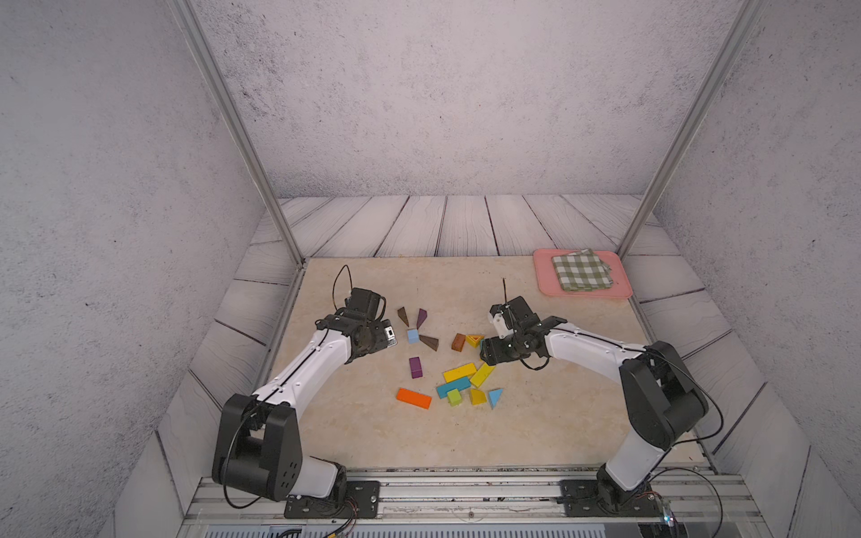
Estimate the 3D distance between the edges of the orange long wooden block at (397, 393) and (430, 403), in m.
0.093
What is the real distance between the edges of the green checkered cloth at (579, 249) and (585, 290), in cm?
17.1
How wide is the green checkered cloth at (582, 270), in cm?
19.2
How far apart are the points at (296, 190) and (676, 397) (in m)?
1.078
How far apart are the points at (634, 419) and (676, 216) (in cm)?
73.0
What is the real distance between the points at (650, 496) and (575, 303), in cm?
54.1
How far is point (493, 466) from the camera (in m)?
0.814
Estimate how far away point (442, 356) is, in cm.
98.7
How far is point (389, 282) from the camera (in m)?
1.192
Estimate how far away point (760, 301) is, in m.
0.722
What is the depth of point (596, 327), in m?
1.049
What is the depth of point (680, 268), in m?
0.956
